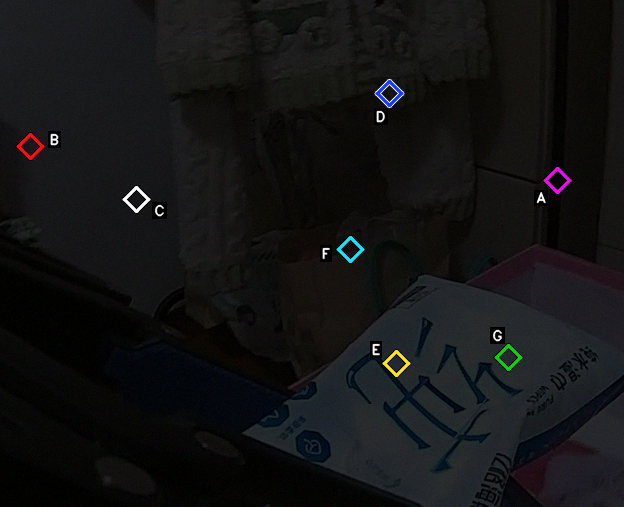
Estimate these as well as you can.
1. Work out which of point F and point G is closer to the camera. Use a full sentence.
Between point F and point G, the lens is nearest to point G.
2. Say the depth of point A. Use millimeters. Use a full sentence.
The distance from the camera to point A is 862 millimetres.
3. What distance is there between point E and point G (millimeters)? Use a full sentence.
From point E to point G it is 27 millimetres.
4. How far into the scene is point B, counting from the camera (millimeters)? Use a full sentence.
The depth of point B is 1426 millimetres.
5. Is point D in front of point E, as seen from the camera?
no
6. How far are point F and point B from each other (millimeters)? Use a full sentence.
Measured point to point, point F and point B are 744 millimetres apart.
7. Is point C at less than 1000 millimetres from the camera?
no
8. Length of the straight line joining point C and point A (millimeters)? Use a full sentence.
The straight-line distance between point C and point A is 1070 millimetres.
